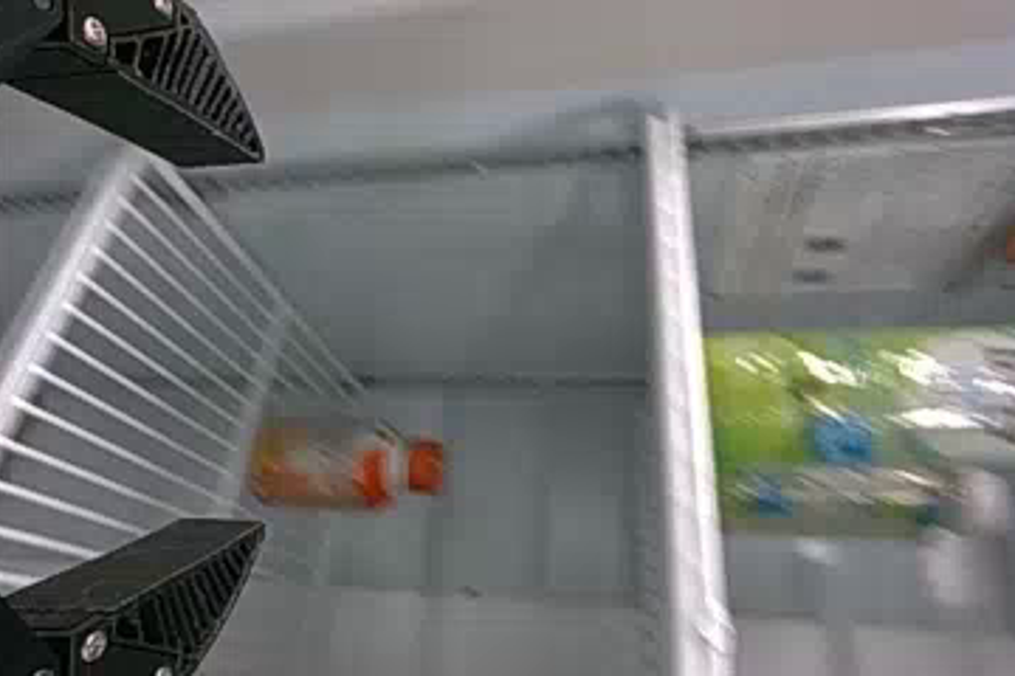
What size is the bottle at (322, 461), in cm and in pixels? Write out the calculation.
Real span ≈ 12.9 cm
Endpoints: (252, 461), (441, 461)
Apparent span = 441 - 252 = 189 px
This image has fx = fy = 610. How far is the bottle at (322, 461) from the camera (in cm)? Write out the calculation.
Depth = focal length × real span / apparent span = 610 × 12.9 / 189 = 41.6 cm
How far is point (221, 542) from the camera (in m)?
0.153
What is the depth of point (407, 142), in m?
0.334
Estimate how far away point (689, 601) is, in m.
0.174
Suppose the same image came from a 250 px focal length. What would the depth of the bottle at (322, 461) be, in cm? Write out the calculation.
Depth = focal length × real span / apparent span = 250 × 12.9 / 189 = 17.1 cm
